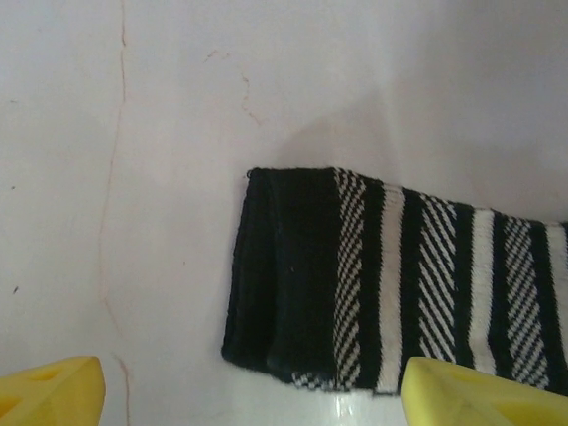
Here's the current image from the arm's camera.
Q: Along the line the hand is pointing, how far ahead of the fingertips does the black-and-white striped fabric sock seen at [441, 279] lie? Report lengths in millimetres. Number only.
A: 70
Q: Sideways move to line up with the black-and-white striped fabric sock, please. Report lengths in millimetres. Number only. Positive means right.
A: +79
